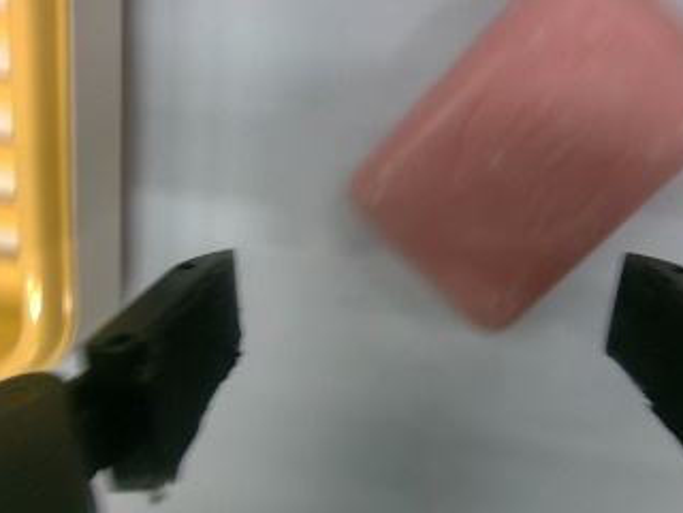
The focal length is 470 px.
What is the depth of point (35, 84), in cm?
10.1
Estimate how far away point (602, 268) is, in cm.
13.2
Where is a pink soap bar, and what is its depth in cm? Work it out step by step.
Location: (549, 161)
Opposite edges: (463, 54), (622, 221)
Size in pixels = √((622 − 463)² + (221 − 54)²) = 231 px
Physical size ≈ 5.0 cm
Distance = focal length × physical size ÷ size in pixels = 470 × 5.0 ÷ 231 = 10.2 cm
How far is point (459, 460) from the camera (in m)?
0.150
